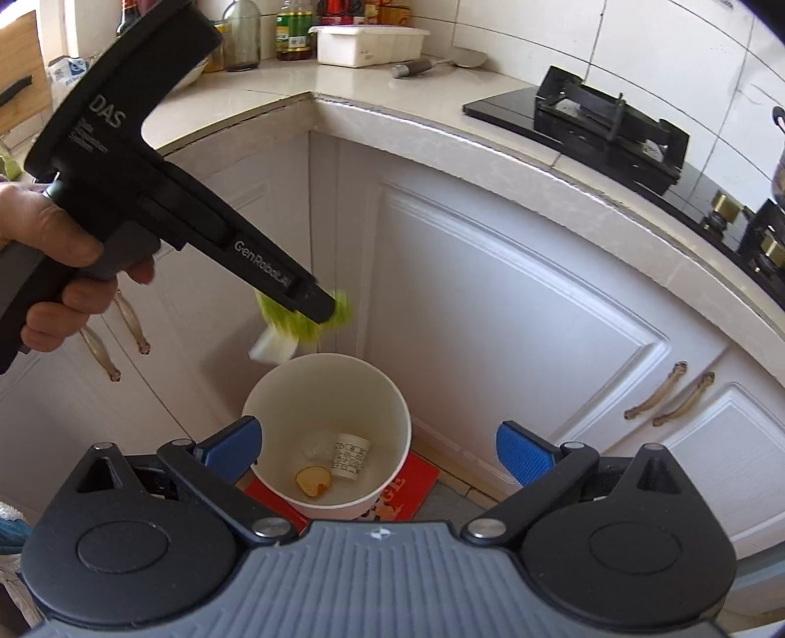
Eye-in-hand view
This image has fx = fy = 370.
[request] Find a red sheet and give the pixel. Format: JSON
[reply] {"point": [417, 485]}
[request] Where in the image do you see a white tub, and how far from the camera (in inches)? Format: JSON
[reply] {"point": [368, 44], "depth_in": 18}
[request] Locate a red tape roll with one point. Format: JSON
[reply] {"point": null}
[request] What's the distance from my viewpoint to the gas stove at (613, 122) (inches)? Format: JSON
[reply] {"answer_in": 15}
